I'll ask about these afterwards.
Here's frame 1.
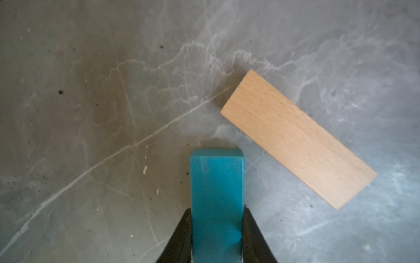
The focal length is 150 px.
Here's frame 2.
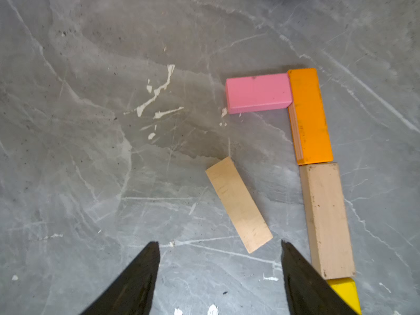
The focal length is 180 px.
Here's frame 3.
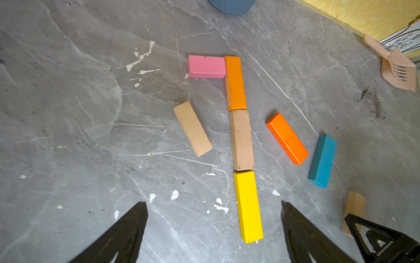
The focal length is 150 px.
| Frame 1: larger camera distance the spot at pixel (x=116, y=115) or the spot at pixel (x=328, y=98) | spot at pixel (x=116, y=115) |
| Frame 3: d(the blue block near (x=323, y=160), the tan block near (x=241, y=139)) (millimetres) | 166 |
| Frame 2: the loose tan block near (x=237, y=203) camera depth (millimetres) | 151 |
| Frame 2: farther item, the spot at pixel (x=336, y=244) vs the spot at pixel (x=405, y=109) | spot at pixel (x=405, y=109) |
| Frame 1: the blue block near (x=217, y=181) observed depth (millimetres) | 79 |
